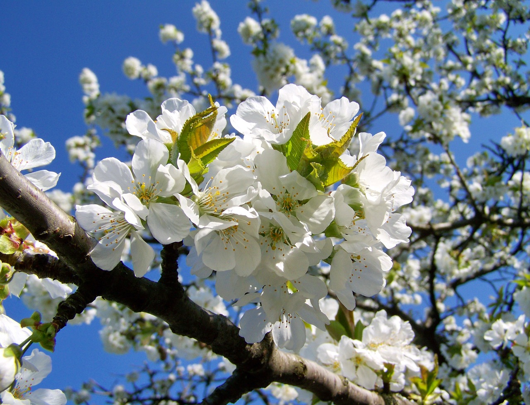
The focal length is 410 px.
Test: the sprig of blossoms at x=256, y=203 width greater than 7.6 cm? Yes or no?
yes
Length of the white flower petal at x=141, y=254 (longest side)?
1.5 cm
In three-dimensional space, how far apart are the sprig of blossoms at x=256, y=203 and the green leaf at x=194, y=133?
3.1 cm
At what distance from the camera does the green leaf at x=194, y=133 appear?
13.7 cm
